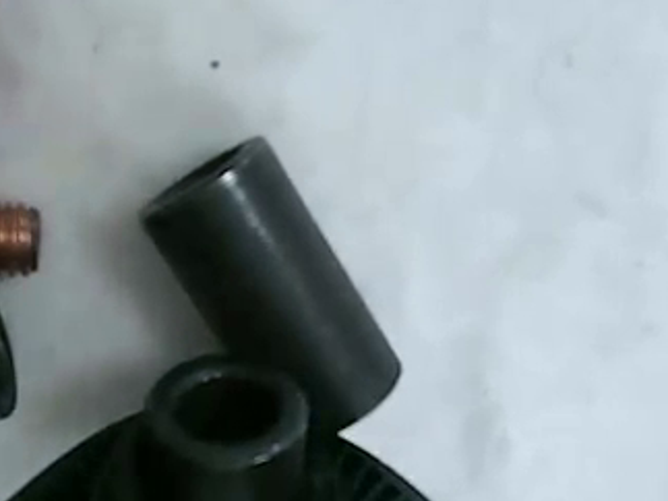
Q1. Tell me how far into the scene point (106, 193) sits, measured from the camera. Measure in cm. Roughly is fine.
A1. 13 cm

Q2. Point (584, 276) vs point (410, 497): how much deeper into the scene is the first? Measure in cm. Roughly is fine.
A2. 3 cm

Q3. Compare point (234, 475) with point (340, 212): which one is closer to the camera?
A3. point (234, 475)

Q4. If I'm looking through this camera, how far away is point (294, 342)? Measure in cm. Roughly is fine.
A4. 13 cm

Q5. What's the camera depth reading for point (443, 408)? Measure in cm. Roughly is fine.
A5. 14 cm

